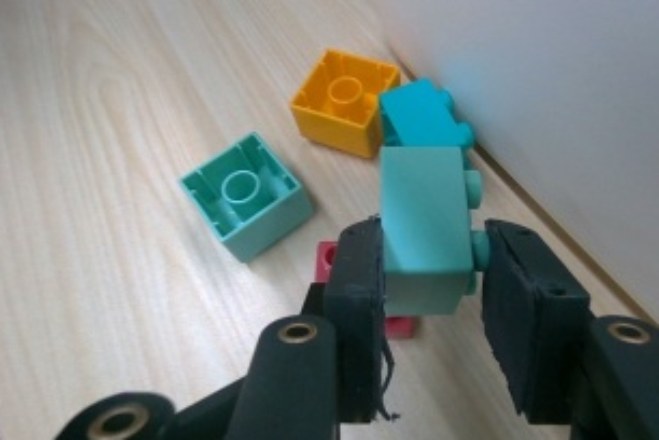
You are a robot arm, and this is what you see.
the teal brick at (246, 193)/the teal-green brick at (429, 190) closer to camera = teal-green brick
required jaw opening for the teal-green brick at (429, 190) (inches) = 0.6
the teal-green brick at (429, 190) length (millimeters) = 34
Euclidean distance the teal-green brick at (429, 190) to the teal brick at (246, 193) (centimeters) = 9.6
